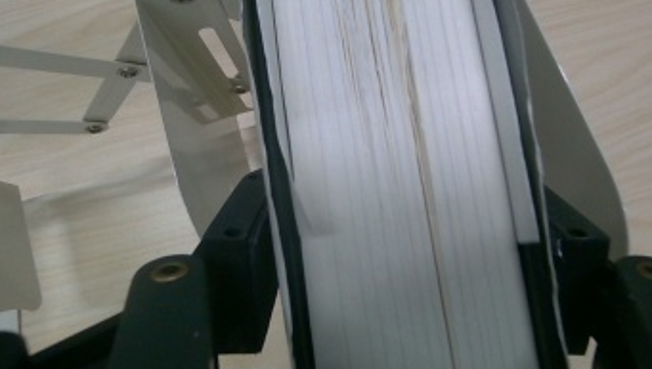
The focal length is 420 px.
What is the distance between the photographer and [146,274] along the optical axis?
0.070 metres

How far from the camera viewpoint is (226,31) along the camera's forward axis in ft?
0.559

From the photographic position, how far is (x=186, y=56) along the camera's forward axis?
0.174m

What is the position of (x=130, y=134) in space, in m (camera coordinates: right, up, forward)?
(-0.131, 0.034, 0.282)

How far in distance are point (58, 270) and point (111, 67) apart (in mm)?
162

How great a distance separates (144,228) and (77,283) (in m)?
0.052

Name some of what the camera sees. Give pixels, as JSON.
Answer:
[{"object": "thick book", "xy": [398, 178]}]

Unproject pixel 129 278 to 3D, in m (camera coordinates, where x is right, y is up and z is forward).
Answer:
(-0.123, -0.059, 0.266)

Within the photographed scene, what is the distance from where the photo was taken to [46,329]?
26.0 centimetres

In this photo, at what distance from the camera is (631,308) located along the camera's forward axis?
0.200 feet

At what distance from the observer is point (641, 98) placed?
0.937 ft

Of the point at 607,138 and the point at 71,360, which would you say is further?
the point at 607,138

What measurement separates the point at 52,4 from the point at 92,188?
14.1 centimetres

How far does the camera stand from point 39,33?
0.967 feet

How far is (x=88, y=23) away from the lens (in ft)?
0.971

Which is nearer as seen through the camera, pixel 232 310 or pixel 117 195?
pixel 232 310

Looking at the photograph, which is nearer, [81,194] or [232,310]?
[232,310]
